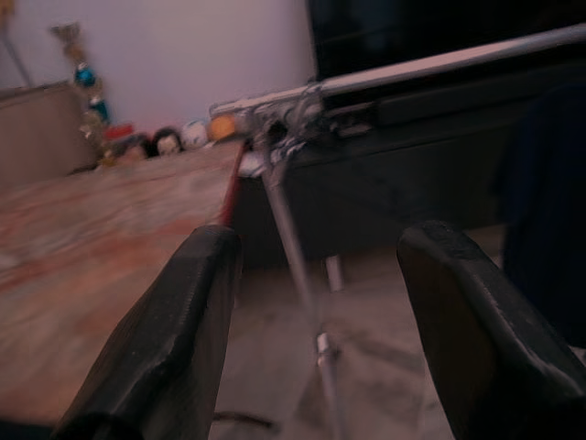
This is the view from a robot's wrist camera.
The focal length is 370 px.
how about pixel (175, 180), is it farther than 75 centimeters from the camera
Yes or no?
no
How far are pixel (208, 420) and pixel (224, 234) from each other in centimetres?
Close to 4.1 centimeters.
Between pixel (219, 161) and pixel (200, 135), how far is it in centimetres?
Looks like 69.3 centimeters.
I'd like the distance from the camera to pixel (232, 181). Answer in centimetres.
Around 52.9 centimeters.
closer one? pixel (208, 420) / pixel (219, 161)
Pixel (208, 420).
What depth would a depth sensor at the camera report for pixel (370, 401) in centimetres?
98.2 centimeters or so.
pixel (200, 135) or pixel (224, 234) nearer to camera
Pixel (224, 234) is nearer.
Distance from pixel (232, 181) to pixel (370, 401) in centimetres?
Around 76.2 centimeters, point to point.
